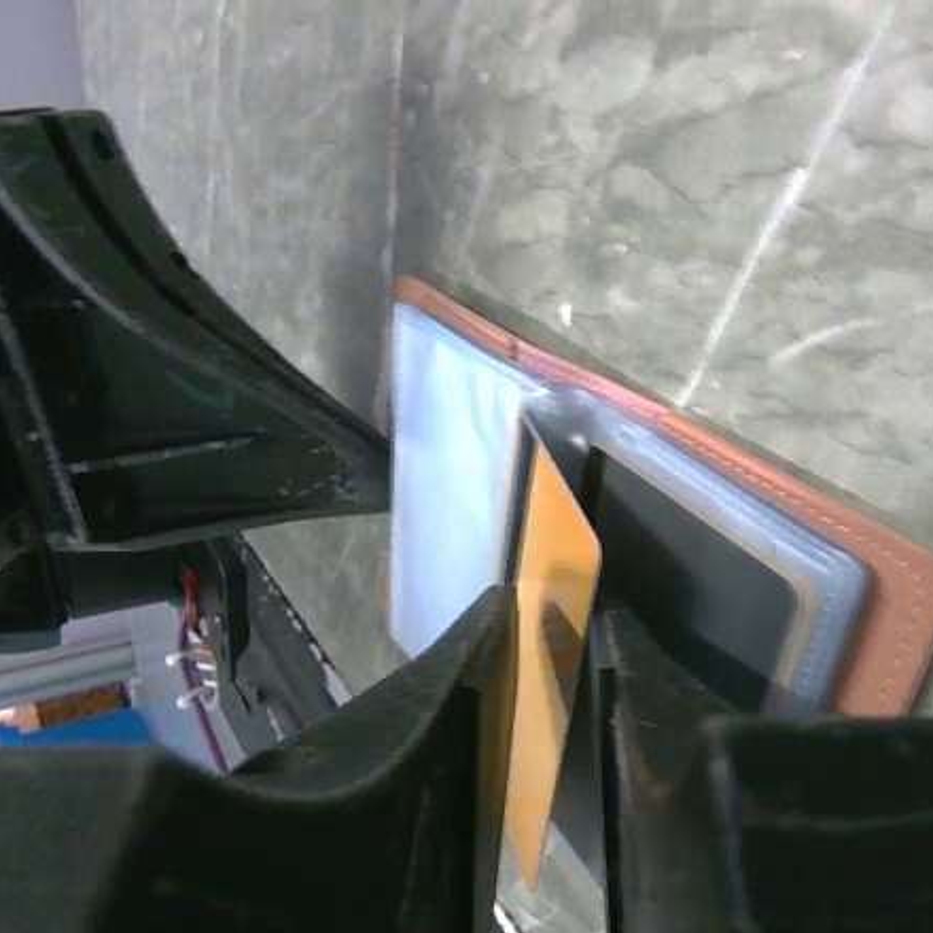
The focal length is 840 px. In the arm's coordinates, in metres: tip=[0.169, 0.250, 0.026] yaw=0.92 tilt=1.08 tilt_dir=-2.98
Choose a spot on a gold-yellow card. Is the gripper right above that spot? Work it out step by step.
Gold-yellow card: at (556, 550)
Where the gripper would land: (579, 595)
Gap right in the picture ~ -0.010 m
Gap up in the picture ~ 0.006 m
Picture right, in the arm's axes = (cos(yaw), sin(yaw)) = (cos(0.92), sin(0.92)) = (0.606, 0.796)
Picture up, in the arm's axes = (-sin(yaw), cos(yaw)) = (-0.796, 0.606)
Move = gap right * picture right + gap up * picture up = -0.010 * (0.606, 0.796) + 0.006 * (-0.796, 0.606) = (-0.011, -0.004) m
New position = tip + move = (0.169, 0.250) + (-0.011, -0.004) = (0.158, 0.246) m
Length of the move = sqrt((-0.011)**2 + (-0.004)**2) = 0.012 m
Lined up (within 0.02 m)? 0.012 < 0.02, so yes
